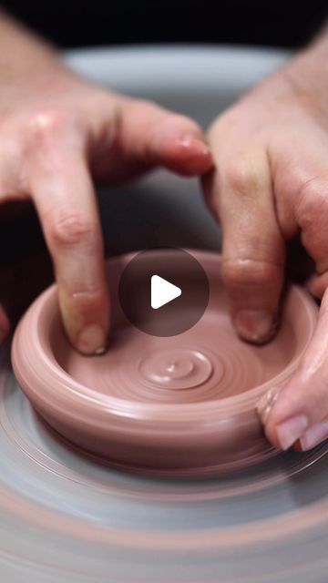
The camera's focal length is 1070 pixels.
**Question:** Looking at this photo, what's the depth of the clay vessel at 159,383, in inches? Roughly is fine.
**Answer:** 16

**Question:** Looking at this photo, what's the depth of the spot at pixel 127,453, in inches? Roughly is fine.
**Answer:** 14

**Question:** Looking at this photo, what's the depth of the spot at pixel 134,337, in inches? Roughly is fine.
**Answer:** 17

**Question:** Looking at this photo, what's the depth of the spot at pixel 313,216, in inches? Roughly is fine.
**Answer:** 16

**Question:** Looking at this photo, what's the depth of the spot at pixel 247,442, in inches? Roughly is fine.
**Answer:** 14

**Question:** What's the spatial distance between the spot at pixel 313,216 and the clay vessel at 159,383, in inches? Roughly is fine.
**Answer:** 3

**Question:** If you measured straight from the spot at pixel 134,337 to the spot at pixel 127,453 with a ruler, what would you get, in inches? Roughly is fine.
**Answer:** 3

